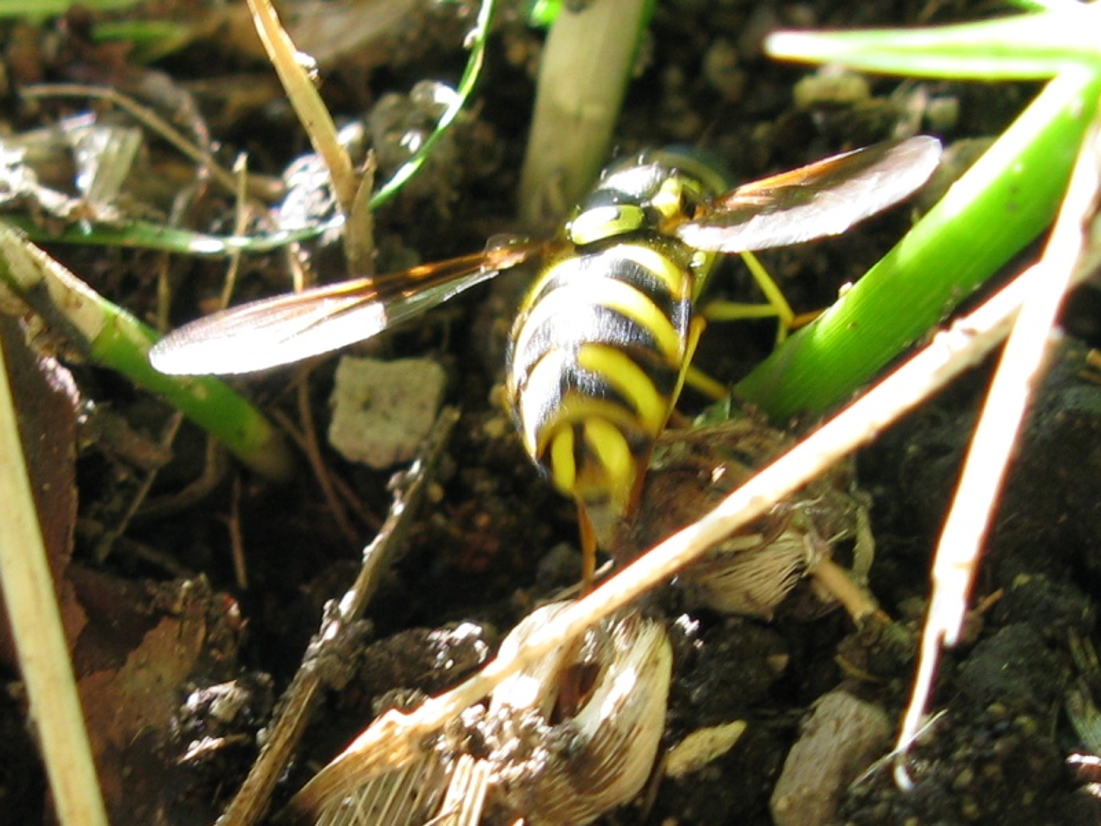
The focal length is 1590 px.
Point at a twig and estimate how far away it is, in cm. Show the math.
Location: (698, 536)
Edge pixels: (296, 806), (1028, 277)
Apparent size = √((1028 - 296)² + (806 - 277)²) = 903 px
Real size ≈ 2.2 cm
Distance from the camera = focal length × real size / apparent size = 1590 × 2.2 / 903 = 3.9 cm
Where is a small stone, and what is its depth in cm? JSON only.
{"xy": [384, 408], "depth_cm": 5.8}
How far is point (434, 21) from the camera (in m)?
0.066
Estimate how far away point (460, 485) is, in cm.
5.8
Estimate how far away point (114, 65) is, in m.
0.066
